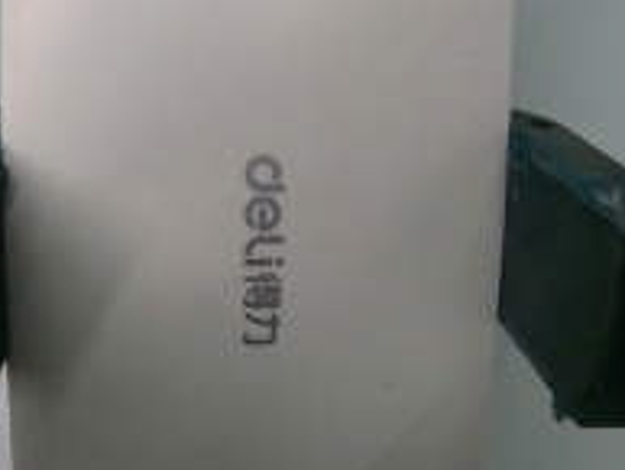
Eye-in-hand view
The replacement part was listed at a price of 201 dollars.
**Is distance camera to the spot at pixel column 293, row 134 smaller than 2.1 inches? Reply YES or NO.**
NO

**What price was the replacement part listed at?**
201 dollars

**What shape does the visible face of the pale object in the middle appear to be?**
It looks rectangular, with straight sides.

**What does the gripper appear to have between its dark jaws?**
A pale, flat-faced object with grey printing on it is between the jaws.

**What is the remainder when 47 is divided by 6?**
5

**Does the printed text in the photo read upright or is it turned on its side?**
The printed text is turned on its side, running from top to bottom.

**If you measured straight from the spot at column 250, row 105 to the spot at pixel column 17, row 147 with a ruler, what would you get (inches)?**
1.1 inches

**Could you tell me how far apart the spot at pixel column 79, row 354 and the spot at pixel column 293, row 134 really are (inches)?**
1.5 inches

**camera to the spot at column 250, row 105 distance pls
Give it in inches.**
3.3 inches

